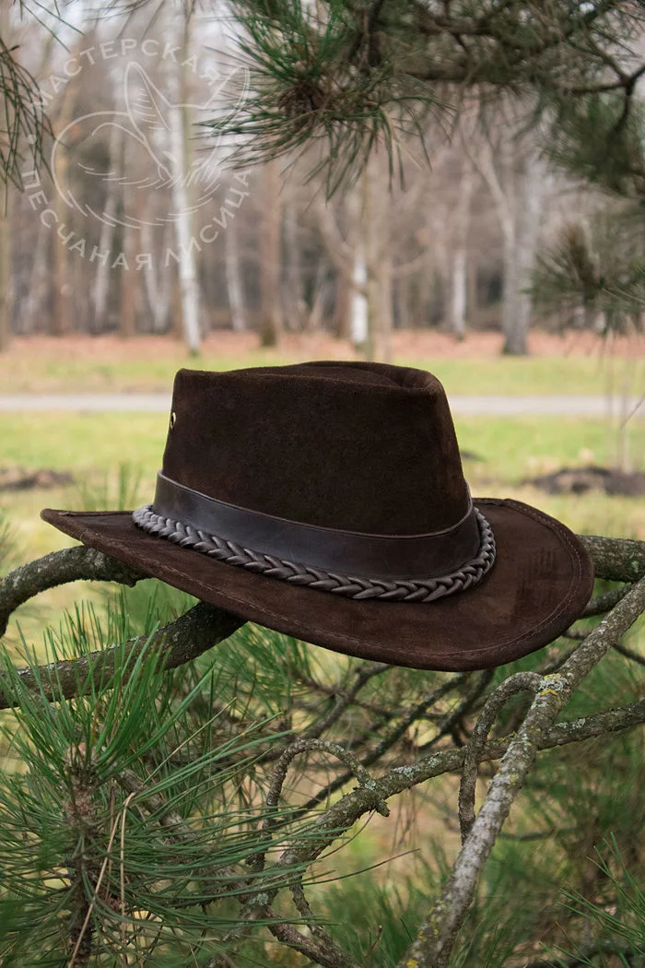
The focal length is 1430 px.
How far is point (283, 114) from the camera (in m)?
1.03
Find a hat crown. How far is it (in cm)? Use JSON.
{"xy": [322, 445], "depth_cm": 86.1}
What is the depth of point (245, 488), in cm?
86.8
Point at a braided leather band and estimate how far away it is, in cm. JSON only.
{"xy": [318, 574], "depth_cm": 84.1}
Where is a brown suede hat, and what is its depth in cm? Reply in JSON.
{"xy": [345, 521], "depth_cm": 86.5}
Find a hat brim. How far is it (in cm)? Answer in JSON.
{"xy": [386, 630], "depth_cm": 82.0}
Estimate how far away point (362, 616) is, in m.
0.83
